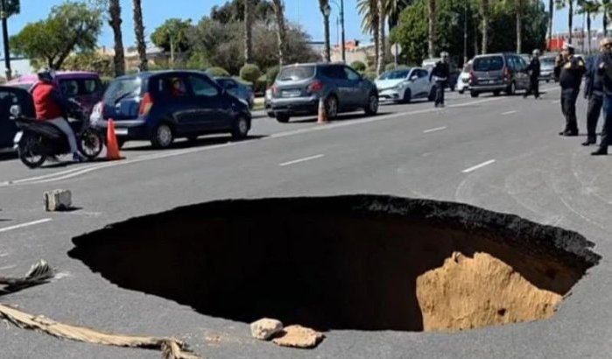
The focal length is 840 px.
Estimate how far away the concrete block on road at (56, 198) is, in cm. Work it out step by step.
Opposite edges: (43, 200), (72, 200)
Physical size ≈ 34.3 cm
Apparent size = 72 - 43 = 29 px
Depth = focal length * physical size / apparent size = 840 * 34.3 / 29 = 993.5 cm
